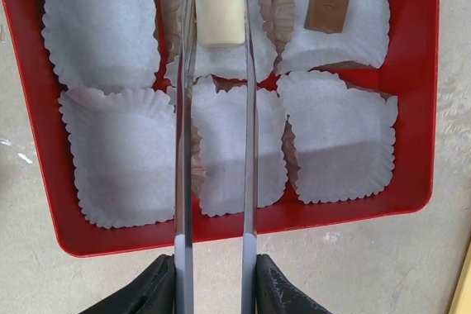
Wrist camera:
Horizontal move in the image needed to bring the brown rectangular chocolate at pixel (331,24) to the white chocolate at pixel (221,26): left.
Direction to move the gripper sideways, away from the red box at pixel (404,78): left.
Along the image's vertical axis, the red box at pixel (404,78) is displaced from the brown rectangular chocolate at pixel (331,24) in this direction: down.
